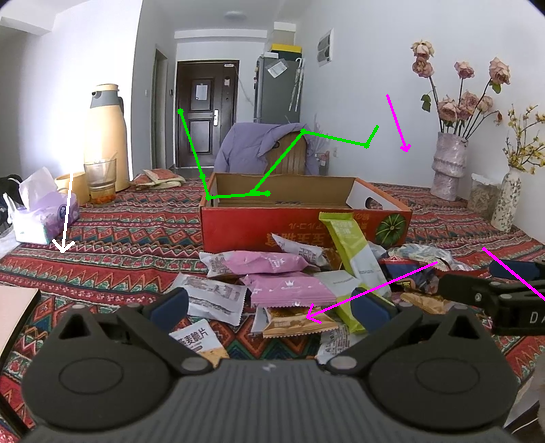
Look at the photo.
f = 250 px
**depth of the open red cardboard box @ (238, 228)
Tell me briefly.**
I'd estimate 33.7 cm.

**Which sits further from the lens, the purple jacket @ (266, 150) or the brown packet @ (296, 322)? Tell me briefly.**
The purple jacket is further away.

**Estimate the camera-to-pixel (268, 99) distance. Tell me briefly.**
Estimated at 290.4 cm.

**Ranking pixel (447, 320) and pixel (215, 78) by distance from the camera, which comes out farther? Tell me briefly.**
Pixel (215, 78).

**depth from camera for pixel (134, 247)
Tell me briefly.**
Close to 35.0 cm.

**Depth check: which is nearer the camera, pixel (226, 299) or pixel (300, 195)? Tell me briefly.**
Pixel (226, 299) is closer to the camera.

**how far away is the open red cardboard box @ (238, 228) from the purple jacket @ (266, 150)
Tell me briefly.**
It comes to 103.6 cm.

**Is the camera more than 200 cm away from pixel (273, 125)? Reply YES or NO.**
NO.

